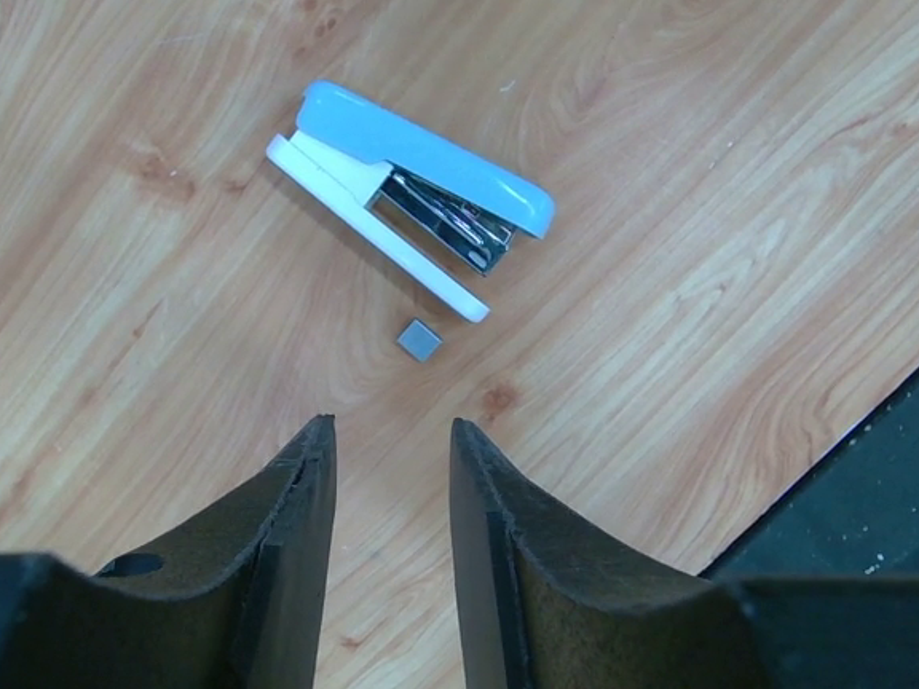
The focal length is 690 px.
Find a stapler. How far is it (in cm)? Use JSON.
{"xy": [358, 153], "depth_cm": 25.3}
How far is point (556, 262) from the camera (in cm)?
28.1
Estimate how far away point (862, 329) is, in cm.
27.5
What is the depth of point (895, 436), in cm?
27.8
